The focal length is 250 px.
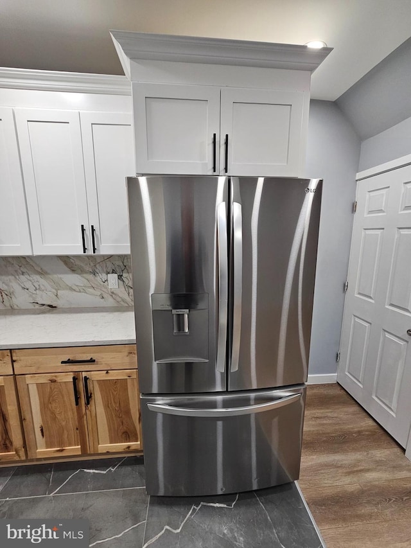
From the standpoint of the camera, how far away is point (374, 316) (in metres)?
2.14

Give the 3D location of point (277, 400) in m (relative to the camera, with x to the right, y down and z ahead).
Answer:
(0.40, 0.70, 1.40)

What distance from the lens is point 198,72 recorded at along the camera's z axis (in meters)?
1.23

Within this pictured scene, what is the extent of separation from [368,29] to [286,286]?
60.3 inches

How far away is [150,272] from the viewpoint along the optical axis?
4.00 feet

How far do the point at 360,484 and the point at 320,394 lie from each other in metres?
0.92

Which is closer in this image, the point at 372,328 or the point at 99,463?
the point at 99,463

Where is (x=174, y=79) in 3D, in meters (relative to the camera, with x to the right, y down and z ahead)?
(-0.15, -0.95, 1.23)

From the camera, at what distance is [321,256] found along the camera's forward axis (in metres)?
2.43

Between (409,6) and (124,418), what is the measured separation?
9.14 feet

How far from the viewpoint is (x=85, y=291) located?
2.07 meters

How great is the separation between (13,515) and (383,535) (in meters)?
2.05

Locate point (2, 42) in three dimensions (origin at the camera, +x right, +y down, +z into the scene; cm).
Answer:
(-128, -146, 159)

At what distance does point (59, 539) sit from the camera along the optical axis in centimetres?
122

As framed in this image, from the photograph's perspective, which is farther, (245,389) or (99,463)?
(99,463)

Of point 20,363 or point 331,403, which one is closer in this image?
point 20,363

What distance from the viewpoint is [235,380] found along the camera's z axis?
1.35 metres

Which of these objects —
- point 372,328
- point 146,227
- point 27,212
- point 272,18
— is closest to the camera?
point 146,227

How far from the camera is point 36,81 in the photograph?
1521mm

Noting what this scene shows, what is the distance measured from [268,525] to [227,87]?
7.67 ft

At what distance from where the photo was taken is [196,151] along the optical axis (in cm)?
128

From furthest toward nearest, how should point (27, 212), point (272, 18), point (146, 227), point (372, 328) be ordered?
point (372, 328), point (27, 212), point (272, 18), point (146, 227)

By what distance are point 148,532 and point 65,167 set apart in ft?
7.19
